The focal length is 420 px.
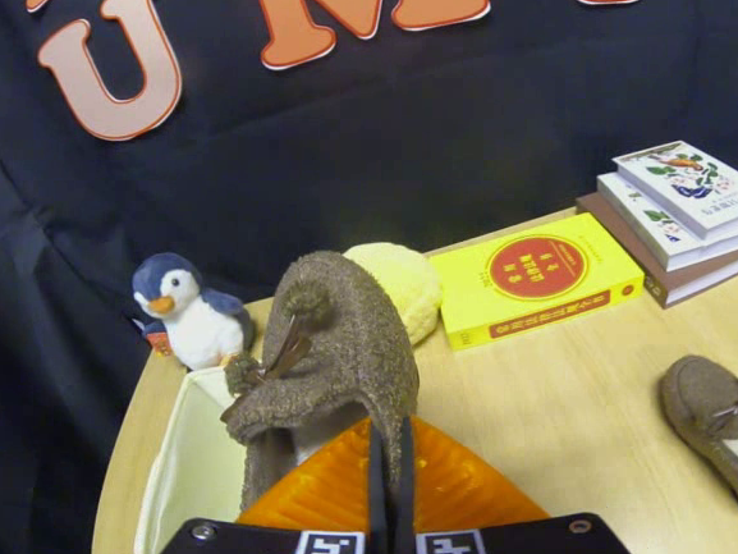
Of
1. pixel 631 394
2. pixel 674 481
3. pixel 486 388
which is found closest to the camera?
pixel 674 481

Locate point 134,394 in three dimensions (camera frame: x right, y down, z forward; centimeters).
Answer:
(-39.8, 23.5, 61.0)

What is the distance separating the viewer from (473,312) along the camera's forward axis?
1.595ft

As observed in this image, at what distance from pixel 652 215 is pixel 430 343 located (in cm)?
36.5

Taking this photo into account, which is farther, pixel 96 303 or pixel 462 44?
pixel 96 303

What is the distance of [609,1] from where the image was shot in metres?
0.453

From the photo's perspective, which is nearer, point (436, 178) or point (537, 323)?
point (537, 323)

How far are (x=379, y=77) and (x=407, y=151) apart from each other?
14.4 centimetres

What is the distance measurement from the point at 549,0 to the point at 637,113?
28.0 centimetres

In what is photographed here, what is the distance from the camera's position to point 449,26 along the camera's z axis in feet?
1.650

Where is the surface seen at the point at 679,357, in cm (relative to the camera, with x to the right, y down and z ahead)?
(34.2, 11.1, 36.6)

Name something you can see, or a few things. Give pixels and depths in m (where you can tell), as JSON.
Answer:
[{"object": "blue-and-white plush penguin", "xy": [189, 312], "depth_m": 0.541}, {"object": "light wooden counter", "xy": [586, 436], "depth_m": 0.339}, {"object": "cream-coloured fabric storage box", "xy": [189, 468], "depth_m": 0.308}, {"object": "red round emblem", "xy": [535, 280], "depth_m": 0.497}, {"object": "orange translucent ribbed panel", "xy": [445, 494], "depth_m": 0.094}, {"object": "brown fuzzy slipper-style shoe", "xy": [329, 360]}]

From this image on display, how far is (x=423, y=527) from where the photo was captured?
0.080 meters

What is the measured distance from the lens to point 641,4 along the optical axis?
447 mm

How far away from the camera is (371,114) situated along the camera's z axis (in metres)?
0.598

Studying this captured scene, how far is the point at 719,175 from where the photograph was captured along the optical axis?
437mm

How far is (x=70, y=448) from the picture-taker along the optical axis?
0.702 meters

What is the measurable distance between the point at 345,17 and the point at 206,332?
0.547m
